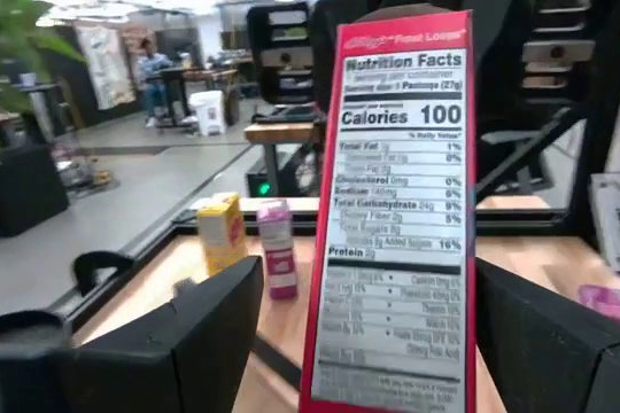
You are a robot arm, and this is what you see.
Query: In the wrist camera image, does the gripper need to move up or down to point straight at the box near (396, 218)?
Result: Up
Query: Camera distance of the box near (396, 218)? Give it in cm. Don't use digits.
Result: Ten centimetres
